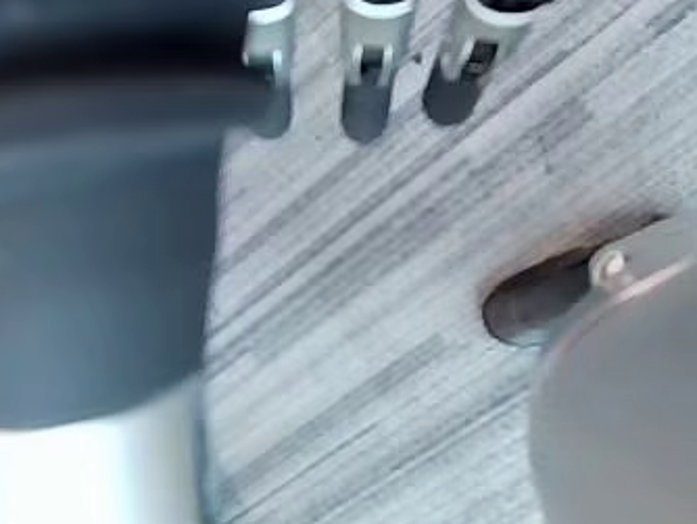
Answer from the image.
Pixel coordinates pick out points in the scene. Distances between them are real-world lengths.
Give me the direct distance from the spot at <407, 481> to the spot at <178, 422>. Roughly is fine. 552 millimeters.
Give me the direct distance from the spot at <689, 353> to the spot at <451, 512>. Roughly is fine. 453 millimeters.
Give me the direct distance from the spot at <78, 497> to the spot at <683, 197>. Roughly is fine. 571 millimeters.
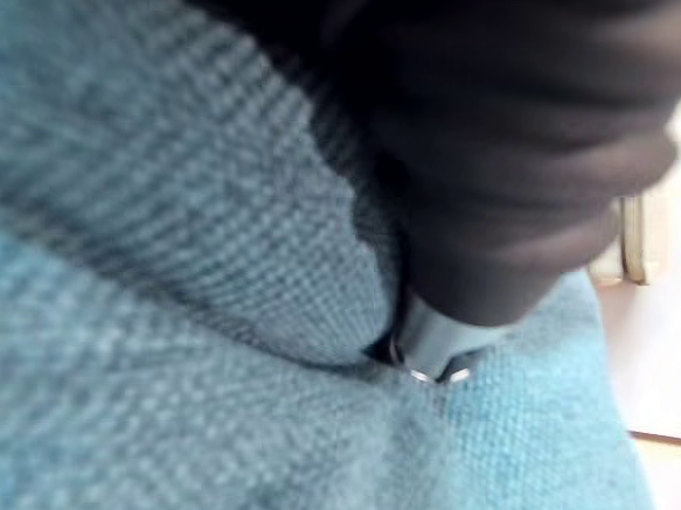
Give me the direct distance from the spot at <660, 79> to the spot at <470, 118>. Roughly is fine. 27 millimeters.
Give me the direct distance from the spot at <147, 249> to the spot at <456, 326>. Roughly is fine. 61 millimeters.
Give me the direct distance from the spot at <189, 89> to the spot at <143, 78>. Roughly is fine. 6 millimeters.
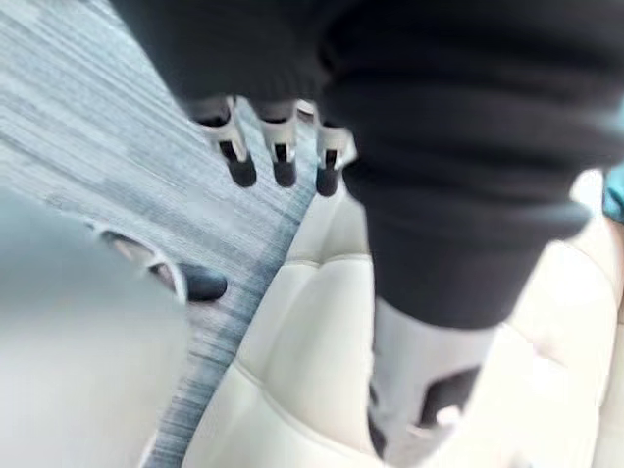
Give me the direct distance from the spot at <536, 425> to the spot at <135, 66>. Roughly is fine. 802 millimeters.
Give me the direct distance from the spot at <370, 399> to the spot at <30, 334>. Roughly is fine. 163 millimeters.
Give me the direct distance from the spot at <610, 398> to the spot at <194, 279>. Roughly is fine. 725 millimeters.
